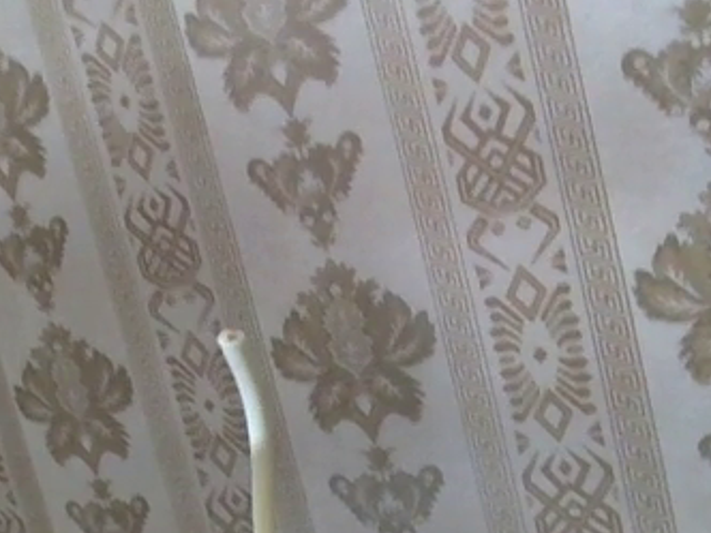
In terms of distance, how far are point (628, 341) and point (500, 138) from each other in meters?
0.085

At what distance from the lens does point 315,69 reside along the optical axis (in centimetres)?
32.2

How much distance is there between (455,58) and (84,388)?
21.9 centimetres

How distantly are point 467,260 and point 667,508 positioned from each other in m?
0.115

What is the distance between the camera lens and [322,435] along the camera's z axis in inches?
13.70

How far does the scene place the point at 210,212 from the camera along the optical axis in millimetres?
344

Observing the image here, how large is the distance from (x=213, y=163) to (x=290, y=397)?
0.335ft

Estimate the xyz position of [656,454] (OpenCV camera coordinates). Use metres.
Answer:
(0.107, 0.068, 0.312)

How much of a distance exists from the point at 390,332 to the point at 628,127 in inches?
4.41

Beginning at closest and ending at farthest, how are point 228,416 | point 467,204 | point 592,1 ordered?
point 592,1, point 467,204, point 228,416

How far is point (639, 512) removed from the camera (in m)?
0.318

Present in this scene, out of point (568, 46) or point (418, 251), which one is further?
point (418, 251)

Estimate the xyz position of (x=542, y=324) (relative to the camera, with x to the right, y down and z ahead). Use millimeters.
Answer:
(67, 21, 315)

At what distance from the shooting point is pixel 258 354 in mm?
350

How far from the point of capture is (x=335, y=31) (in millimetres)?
317

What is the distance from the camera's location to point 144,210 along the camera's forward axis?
35.3 cm

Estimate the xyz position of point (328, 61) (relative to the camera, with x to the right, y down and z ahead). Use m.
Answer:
(-0.011, -0.077, 0.319)

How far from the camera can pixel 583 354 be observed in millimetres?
313

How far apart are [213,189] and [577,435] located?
0.559 feet

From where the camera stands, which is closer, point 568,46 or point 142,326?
point 568,46

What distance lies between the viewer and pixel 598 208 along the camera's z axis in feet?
0.994

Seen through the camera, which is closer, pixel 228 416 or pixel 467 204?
pixel 467 204

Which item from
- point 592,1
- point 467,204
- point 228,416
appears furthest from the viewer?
point 228,416
